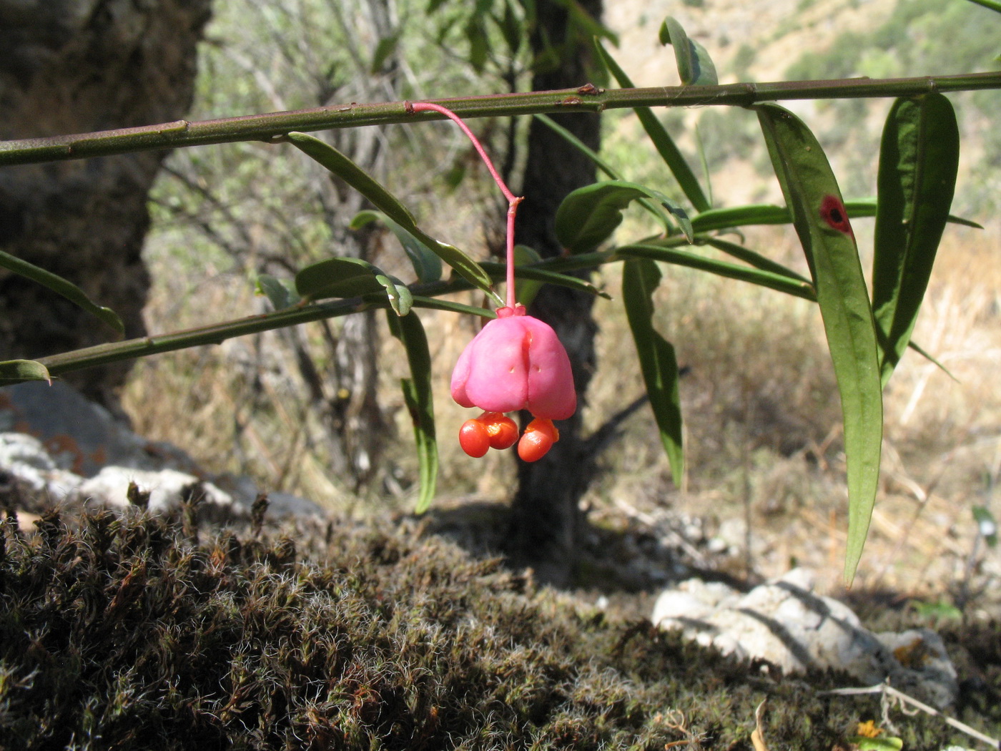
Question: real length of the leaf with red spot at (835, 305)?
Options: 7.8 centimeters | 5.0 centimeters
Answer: 5.0 centimeters

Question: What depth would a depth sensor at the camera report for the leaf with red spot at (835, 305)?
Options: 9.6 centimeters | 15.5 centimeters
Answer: 9.6 centimeters

